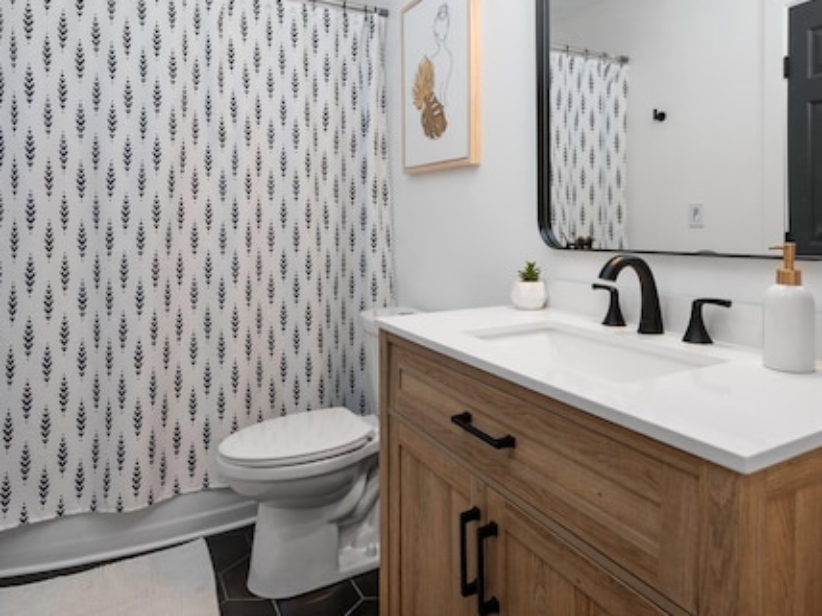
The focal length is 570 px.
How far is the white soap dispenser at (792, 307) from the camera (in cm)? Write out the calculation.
Edges: (789, 240), (789, 373)
Actual span: about 20.6 cm
Span in pixels = 373 - 240 = 133 px
Depth = focal length * actual span / span in pixels = 570 * 20.6 / 133 = 88.3 cm
